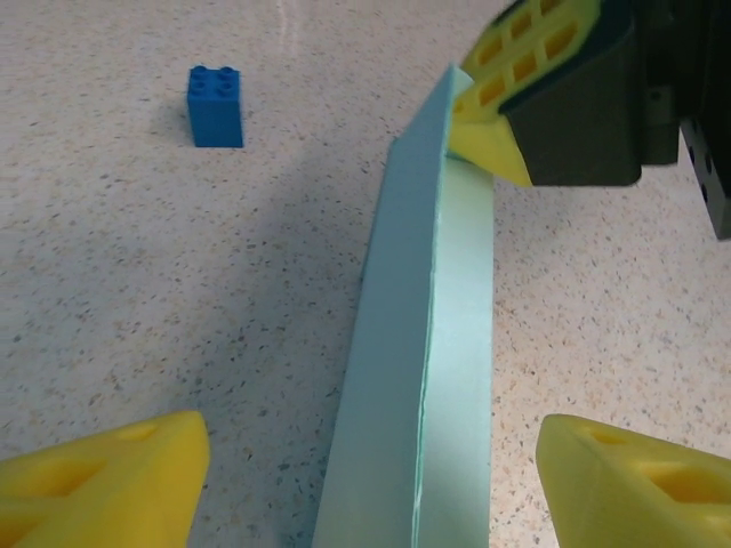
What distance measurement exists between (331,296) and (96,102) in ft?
0.735

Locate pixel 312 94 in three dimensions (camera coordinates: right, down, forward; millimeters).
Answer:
(-42, -141, 348)

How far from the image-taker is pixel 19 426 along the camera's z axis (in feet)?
0.632

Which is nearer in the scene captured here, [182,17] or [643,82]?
[643,82]

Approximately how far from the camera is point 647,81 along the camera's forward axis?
124mm

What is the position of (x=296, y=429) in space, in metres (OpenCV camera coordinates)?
(-0.032, 0.074, 0.209)

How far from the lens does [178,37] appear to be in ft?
1.199

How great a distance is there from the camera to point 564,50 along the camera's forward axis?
0.404 ft

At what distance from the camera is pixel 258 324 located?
9.26 inches

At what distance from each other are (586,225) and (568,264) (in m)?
0.042

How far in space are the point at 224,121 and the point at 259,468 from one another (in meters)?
0.209

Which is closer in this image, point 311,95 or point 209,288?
point 209,288

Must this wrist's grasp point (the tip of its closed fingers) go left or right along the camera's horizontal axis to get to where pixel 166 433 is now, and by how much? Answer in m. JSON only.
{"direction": "left", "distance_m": 0.037}

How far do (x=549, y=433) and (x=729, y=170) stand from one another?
3.59 inches

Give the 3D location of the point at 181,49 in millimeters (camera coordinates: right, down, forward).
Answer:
(-149, -181, 356)

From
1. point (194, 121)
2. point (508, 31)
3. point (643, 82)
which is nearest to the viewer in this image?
point (643, 82)

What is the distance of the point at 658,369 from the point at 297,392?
205 millimetres

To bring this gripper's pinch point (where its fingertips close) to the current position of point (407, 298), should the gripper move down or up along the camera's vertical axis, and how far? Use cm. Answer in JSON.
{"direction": "up", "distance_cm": 2.8}

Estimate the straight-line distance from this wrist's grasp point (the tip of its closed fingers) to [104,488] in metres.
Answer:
0.049

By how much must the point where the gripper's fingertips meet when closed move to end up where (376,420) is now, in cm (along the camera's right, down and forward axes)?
(0.1, 0.3, 1.9)

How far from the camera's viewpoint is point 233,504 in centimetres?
18.8

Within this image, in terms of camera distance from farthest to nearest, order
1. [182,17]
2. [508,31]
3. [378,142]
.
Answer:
[182,17]
[378,142]
[508,31]

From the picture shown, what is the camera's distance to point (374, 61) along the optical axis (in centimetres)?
38.5

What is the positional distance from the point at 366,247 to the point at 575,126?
0.158m

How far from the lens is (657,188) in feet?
1.124

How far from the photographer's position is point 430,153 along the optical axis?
0.137 m

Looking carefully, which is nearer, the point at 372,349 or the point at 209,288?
the point at 372,349
